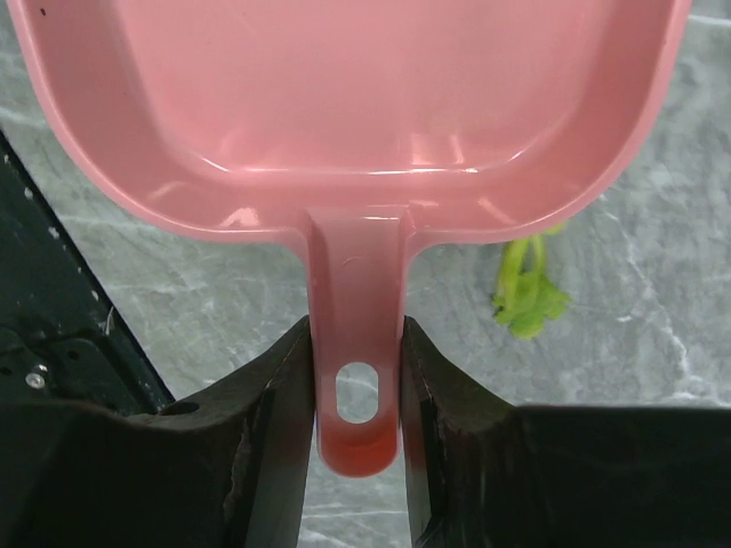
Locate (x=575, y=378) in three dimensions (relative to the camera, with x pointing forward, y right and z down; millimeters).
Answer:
(291, 131, 69)

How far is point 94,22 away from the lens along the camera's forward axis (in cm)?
10.8

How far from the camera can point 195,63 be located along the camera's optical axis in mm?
117

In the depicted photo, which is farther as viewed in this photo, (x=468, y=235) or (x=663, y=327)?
(x=663, y=327)

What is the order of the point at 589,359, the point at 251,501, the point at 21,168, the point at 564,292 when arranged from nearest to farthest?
the point at 251,501 → the point at 21,168 → the point at 564,292 → the point at 589,359

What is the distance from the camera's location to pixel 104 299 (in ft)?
0.781

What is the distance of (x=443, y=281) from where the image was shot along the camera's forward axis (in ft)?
0.812

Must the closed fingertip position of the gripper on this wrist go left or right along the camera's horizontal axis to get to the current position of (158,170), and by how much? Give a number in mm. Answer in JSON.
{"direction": "left", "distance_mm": 53}

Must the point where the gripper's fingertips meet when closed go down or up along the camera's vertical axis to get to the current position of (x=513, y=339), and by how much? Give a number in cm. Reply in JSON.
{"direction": "down", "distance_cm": 2.3}

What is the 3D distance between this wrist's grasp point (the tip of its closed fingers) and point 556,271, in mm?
147

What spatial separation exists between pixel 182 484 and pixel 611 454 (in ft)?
0.143

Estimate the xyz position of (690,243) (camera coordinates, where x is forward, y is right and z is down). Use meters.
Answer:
(0.246, 0.175, -0.015)

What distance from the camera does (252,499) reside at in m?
0.065

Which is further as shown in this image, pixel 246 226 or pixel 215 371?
pixel 215 371

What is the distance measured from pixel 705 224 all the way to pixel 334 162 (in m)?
0.220

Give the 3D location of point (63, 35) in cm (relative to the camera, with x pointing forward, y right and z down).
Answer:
(9.9, -6.9, -5.2)

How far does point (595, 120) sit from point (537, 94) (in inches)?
0.66

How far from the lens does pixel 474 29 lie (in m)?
0.113

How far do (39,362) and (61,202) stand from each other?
0.098 meters

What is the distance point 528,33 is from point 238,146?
8.4cm

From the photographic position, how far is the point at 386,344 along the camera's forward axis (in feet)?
0.424

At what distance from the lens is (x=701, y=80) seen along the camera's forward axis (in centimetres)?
20.4

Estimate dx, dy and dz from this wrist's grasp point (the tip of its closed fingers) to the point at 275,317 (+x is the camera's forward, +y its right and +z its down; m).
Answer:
(0.103, -0.050, 0.007)

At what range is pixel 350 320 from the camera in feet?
0.413

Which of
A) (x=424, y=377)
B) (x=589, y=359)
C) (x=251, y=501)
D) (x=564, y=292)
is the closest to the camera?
(x=251, y=501)

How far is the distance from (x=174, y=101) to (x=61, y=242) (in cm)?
14.4
